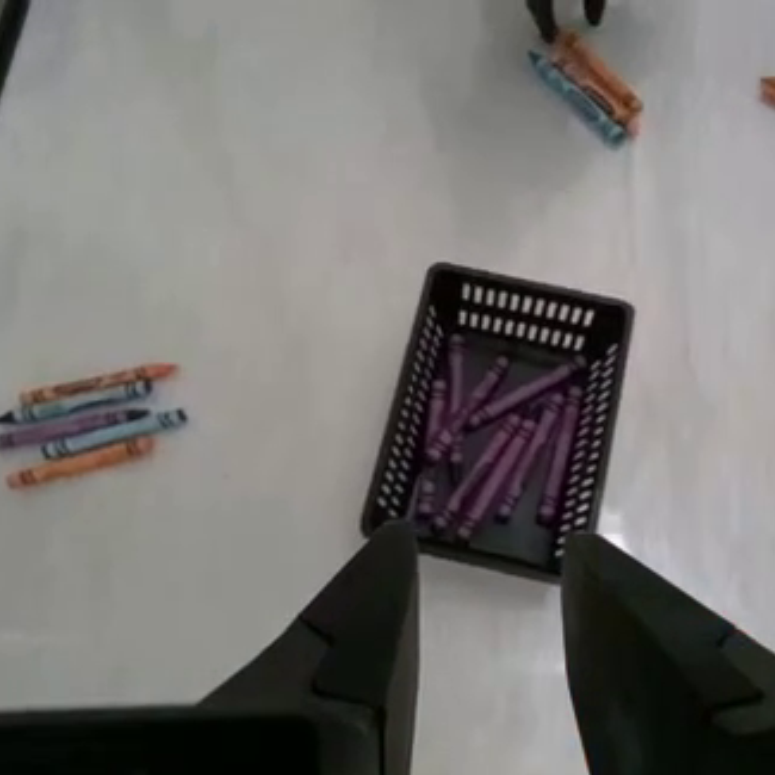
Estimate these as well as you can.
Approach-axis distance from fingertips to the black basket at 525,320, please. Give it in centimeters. 33.4 cm
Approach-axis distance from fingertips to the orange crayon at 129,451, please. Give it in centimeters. 31.1 cm
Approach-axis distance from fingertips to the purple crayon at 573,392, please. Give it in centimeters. 32.3 cm
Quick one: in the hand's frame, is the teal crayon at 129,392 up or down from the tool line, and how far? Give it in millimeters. 82 mm down
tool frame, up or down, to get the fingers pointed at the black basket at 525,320 down
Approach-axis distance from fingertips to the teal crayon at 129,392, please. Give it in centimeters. 33.3 cm
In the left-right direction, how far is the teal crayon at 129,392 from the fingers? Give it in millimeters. 180 mm to the left
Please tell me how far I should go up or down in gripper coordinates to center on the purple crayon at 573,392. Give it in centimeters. 7.9 cm down
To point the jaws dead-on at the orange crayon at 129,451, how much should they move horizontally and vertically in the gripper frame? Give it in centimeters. 17.5 cm to the left, 11.1 cm down
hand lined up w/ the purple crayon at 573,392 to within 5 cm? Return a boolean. false
